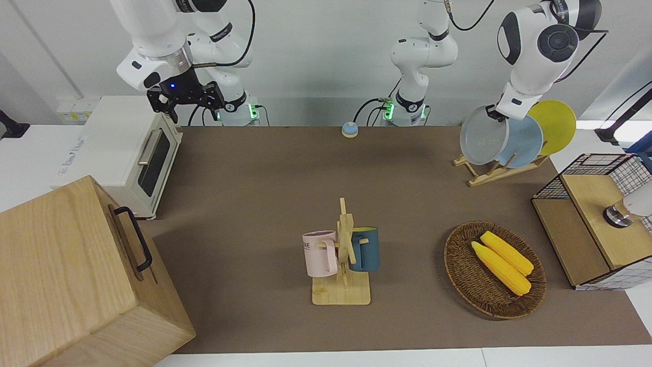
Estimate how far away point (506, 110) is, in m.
0.737
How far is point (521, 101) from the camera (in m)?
0.724
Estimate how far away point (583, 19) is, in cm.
62.6
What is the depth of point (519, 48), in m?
0.653
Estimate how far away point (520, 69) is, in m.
0.664
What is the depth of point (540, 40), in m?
0.599
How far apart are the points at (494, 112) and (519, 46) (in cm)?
23.3
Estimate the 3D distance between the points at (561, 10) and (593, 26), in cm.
7.3
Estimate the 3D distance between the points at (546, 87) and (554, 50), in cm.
11.4
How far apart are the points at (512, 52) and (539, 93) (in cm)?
11.5
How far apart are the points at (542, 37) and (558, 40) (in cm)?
2.7
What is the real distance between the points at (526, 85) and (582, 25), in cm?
14.3
